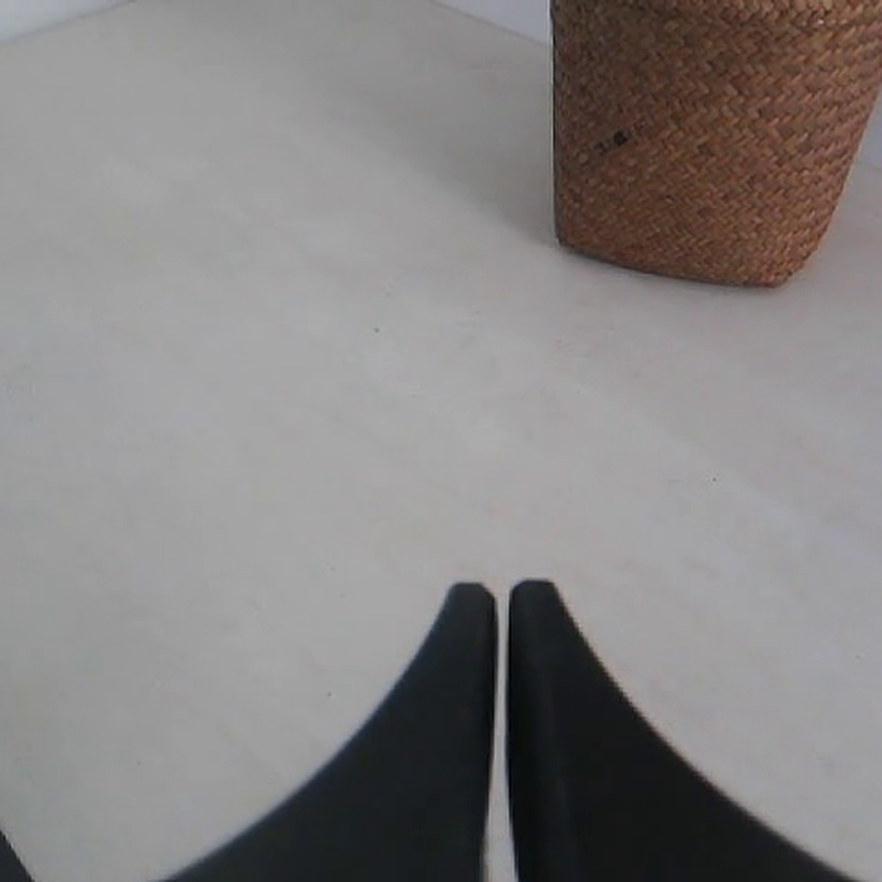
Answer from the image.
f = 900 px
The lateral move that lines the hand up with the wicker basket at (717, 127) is 0.117 meters to the right.
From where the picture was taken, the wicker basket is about 0.491 meters away.
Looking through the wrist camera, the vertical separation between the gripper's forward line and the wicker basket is 0.040 meters up.
